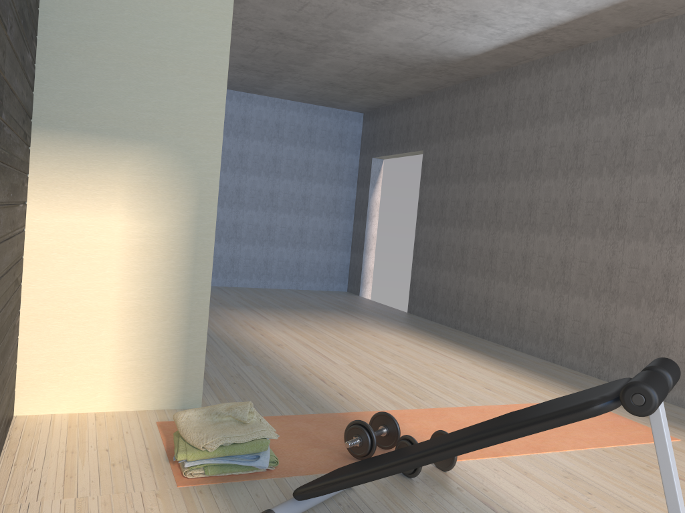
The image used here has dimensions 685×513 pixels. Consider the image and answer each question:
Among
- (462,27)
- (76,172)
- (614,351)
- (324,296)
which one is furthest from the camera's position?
(324,296)

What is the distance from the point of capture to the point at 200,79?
301 centimetres

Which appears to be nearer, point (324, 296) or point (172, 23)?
point (172, 23)

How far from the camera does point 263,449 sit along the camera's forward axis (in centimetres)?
238

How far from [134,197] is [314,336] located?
2.77 meters

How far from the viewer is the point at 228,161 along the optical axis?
835 centimetres

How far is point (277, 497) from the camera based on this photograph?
222cm

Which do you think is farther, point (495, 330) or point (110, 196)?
point (495, 330)

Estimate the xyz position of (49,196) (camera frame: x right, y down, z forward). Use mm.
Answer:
(-1374, -281, 2786)

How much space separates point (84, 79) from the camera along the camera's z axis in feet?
9.19

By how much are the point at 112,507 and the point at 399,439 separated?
1.17 metres

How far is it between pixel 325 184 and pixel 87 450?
6.80m

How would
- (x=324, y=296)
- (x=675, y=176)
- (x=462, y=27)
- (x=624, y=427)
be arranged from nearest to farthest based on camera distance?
(x=624, y=427)
(x=675, y=176)
(x=462, y=27)
(x=324, y=296)

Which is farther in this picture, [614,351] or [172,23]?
[614,351]

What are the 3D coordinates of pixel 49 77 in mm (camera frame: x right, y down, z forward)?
(-1356, -830, 2742)

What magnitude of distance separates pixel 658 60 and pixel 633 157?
726 millimetres

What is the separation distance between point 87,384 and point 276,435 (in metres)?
1.08

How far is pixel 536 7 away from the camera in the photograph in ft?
14.3

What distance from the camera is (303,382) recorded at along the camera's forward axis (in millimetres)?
3842

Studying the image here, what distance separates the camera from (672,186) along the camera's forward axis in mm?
4244

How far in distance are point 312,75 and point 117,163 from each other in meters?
4.55

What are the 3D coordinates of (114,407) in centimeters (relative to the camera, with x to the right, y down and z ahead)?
(-115, 76, 298)

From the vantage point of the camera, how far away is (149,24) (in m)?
2.89
